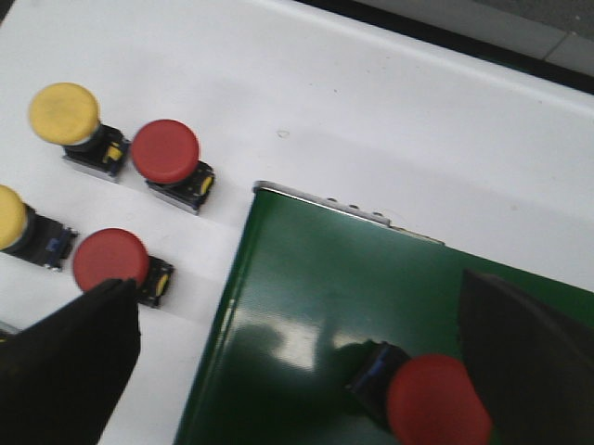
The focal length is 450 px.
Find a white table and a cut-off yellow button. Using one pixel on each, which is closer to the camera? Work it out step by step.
White table: pixel (371, 103), depth ≈ 35.7 cm
Cut-off yellow button: pixel (10, 218), depth ≈ 23.7 cm
Comparison: 23.7 < 35.7
Closer to the camera: cut-off yellow button
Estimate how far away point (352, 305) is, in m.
0.245
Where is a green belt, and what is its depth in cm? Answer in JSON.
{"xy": [306, 307], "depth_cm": 24.3}
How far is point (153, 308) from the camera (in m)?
0.293
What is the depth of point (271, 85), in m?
0.355
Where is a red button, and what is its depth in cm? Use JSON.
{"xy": [436, 401], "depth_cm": 17.6}
